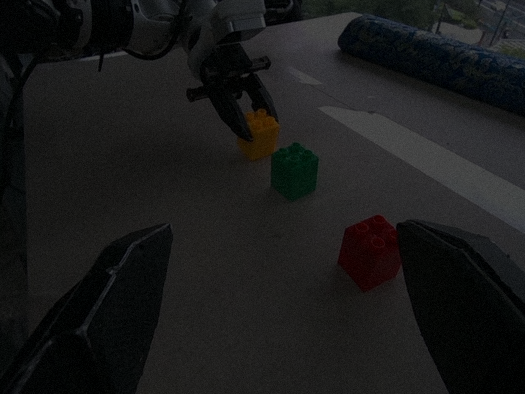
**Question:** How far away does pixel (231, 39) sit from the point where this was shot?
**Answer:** about 298 millimetres

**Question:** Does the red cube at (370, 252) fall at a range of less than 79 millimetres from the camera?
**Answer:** no

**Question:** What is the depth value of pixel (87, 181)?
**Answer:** about 310 millimetres

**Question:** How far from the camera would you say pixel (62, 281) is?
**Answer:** about 225 millimetres

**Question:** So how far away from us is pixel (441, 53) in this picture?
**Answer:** about 446 millimetres

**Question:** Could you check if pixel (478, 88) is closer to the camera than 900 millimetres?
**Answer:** yes

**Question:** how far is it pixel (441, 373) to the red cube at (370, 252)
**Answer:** about 124 millimetres

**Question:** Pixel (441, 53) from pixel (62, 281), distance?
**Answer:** about 523 millimetres

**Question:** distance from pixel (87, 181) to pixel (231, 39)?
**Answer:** about 194 millimetres

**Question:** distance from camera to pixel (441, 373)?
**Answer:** about 75 millimetres

